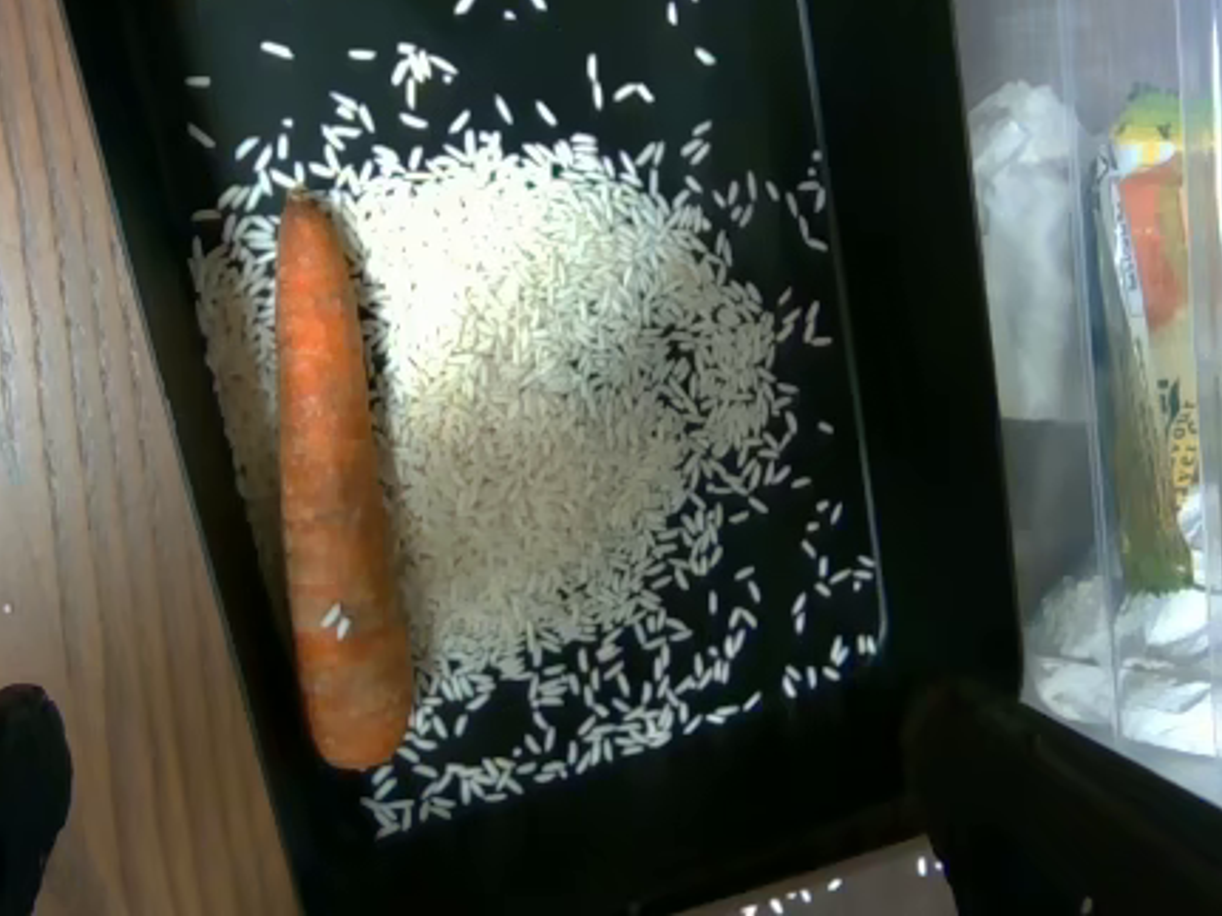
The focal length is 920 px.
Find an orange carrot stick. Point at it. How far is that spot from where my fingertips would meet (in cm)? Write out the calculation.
Where the fingertips would meet: pixel (470, 733), depth ≈ 9.5 cm
Orange carrot stick: pixel (338, 489), depth ≈ 20.3 cm
Ahead = object depth - fingertip depth = 20.3 - 9.5 = 10.8 cm
Right of the fingertips ≈ -3.0 cm
Down from the fingertips ≈ -1.6 cm
Total distance = √(ahead² + right² + down²) = √(10.8² + (-3.0)² + (-1.6)²) = 11.3 cm
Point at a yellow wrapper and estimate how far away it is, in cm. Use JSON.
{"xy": [1155, 321], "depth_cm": 23.7}
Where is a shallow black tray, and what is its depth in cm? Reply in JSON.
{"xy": [134, 151], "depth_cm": 20.4}
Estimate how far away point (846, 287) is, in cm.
25.4
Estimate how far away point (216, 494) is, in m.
0.22
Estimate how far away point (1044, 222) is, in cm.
23.2
